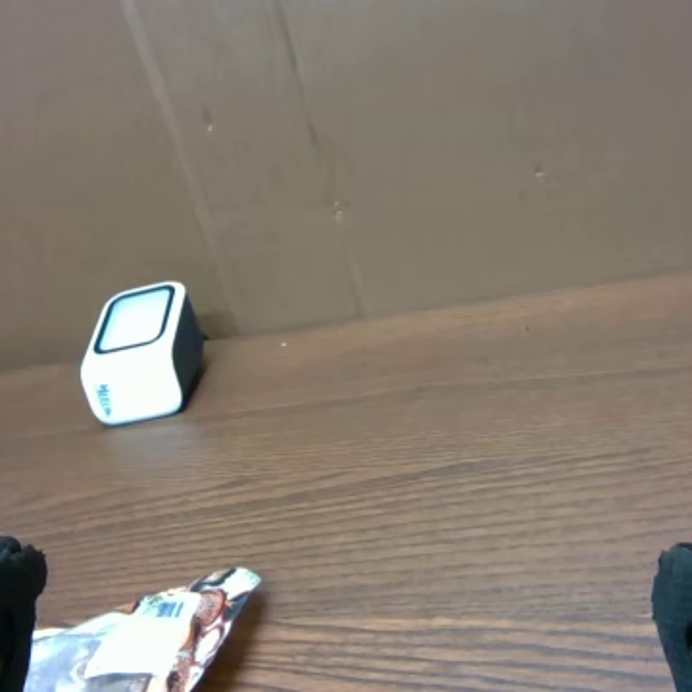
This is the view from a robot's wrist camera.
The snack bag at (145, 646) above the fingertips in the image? no
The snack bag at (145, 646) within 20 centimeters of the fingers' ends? no
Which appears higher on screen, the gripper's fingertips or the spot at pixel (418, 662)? the gripper's fingertips
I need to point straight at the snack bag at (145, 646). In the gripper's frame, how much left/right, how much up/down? left: 10.1 centimeters / down: 17.7 centimeters
